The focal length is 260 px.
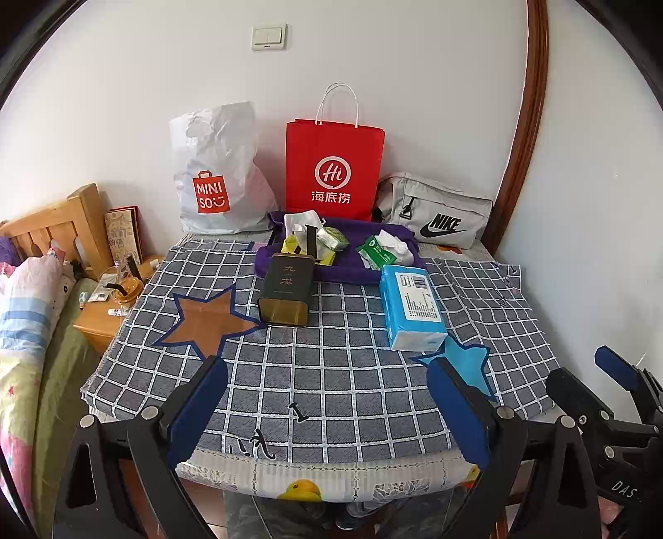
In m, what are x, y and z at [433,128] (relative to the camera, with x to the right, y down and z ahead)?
(0.307, -0.463, 0.589)

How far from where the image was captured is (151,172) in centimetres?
61.2

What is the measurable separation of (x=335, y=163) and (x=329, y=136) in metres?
0.069

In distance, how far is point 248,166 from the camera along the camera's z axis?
485 mm

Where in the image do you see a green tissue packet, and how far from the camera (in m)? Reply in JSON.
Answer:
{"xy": [375, 249], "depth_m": 0.557}

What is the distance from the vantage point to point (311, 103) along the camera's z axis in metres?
0.542

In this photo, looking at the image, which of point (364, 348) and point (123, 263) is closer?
point (364, 348)

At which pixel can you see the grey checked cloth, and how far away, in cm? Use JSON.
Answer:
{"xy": [332, 373], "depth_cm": 35.9}

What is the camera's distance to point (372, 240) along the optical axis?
1.901 feet

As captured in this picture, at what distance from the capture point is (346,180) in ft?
1.901

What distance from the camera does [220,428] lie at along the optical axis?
0.897 feet

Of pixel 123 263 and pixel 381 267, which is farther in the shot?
pixel 123 263

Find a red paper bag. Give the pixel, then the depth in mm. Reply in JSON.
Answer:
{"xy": [334, 166], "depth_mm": 555}

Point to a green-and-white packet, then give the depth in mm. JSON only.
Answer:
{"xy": [334, 239], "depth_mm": 529}

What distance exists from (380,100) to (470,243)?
0.490 m

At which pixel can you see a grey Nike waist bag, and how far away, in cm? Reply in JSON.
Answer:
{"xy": [435, 212], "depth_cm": 61.5}

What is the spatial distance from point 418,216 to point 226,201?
0.480 meters

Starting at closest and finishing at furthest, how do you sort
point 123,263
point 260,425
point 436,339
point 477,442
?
point 477,442
point 260,425
point 436,339
point 123,263

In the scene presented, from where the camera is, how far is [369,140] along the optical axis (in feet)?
1.685

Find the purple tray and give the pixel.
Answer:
[340,265]

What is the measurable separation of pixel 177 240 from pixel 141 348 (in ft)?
1.884

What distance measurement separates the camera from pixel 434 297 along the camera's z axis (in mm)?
420

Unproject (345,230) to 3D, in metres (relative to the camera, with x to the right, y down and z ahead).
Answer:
(0.046, -0.148, 0.647)
